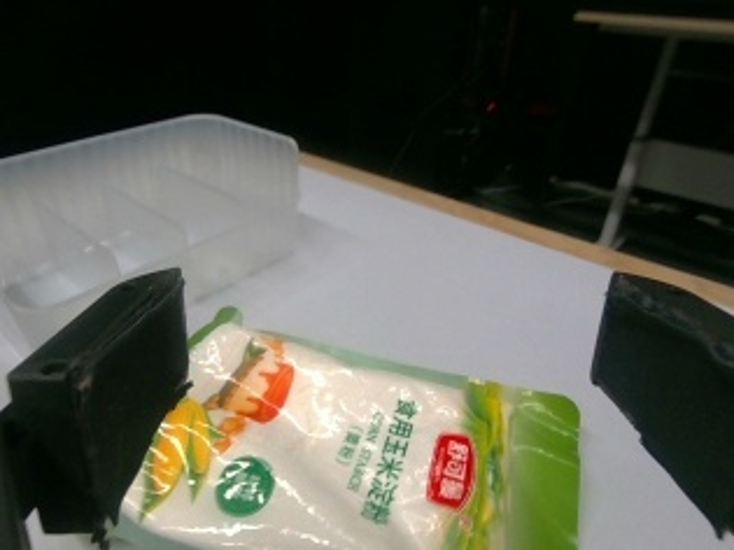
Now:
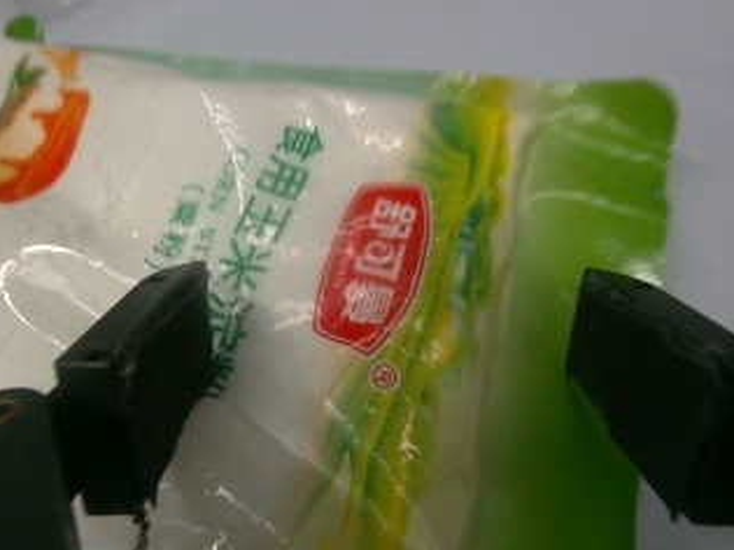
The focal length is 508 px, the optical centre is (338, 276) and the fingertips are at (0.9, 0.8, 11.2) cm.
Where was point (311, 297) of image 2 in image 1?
[425, 485]
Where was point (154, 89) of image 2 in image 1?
[328, 369]
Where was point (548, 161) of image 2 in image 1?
[522, 429]
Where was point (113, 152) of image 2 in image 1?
[309, 401]
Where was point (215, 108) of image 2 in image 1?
[361, 384]
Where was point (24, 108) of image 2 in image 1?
[254, 369]
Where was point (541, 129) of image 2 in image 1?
[517, 412]
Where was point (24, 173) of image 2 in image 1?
[262, 407]
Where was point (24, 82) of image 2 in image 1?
[253, 354]
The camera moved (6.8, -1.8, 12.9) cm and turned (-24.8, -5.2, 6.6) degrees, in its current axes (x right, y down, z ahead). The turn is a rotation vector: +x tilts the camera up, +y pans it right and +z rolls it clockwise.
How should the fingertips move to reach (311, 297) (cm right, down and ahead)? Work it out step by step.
In image 1: (425, 485)
Lens distortion: small
Without the rotation = (425, 485) rotated by (24.8, 5.2, -6.6) degrees = (476, 243)
Disparity in x = 476 - 311 = 165 px
Pixels from centre = 476 - 338 = 138 px
Depth = (focal length × move right - pixels from centre × move ahead) / disparity = (508 × 6.8 - 138 × 12.9) / 165 = (3454.4 - 1780.2) / 165 = 1674.2 / 165 = 10.1 cm
Right of the camera = (x - centre x) × depth / focal length = (311 - 338) × 10.1 / 508 = -0.5 cm
Down from the camera = (y - centre y) × depth / focal length = (297 - 276) × 10.1 / 508 = 0.4 cm
Offset = (right, down, depth) - fingertips = (-0.5, 0.4, 10.1) - (0.9, 0.8, 11.2) = (-1.4, -0.4, -1.1) cm
Between the fingers? yes
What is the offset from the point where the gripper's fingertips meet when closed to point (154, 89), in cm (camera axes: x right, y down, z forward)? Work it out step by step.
In image 1: (328, 369)
Lens distortion: small
Without the rotation = (328, 369) rotated by (24.8, 5.2, -6.6) degrees = (373, 143)
Disparity in x = 373 - 154 = 219 px
Pixels from centre = 373 - 338 = 35 px
Depth = (focal length × move right - pixels from centre × move ahead) / disparity = (508 × 6.8 - 35 × 12.9) / 219 = (3454.4 - 451.5) / 219 = 3002.9 / 219 = 13.7 cm
Right of the camera = (x - centre x) × depth / focal length = (154 - 338) × 13.7 / 508 = -5.0 cm
Down from the camera = (y - centre y) × depth / focal length = (89 - 276) × 13.7 / 508 = -5.0 cm
Offset = (right, down, depth) - fingertips = (-5.0, -5.0, 13.7) - (0.9, 0.8, 11.2) = (-5.9, -5.8, 2.5) cm
Between the fingers? no
